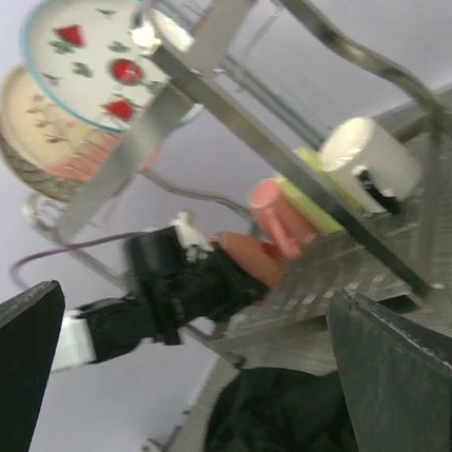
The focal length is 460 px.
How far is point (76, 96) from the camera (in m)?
0.435
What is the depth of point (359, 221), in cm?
38.4
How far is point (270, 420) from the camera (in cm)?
48.8
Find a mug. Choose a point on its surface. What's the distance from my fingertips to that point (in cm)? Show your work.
Where the fingertips would meet: at (192, 297), depth ~ 14.9 cm
Mug: at (370, 164), depth ~ 52.8 cm
Forward = object depth - fingertip depth = 52.8 - 14.9 = 37.9 cm
Right of the fingertips ~ 19.8 cm
Down from the fingertips ~ -10.8 cm
Total distance = sqrt(forward**2 + right**2 + down**2) = sqrt(37.9**2 + 19.8**2 + (-10.8)**2) = 44.1 cm
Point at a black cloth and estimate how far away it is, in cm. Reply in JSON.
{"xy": [280, 441], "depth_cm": 45.7}
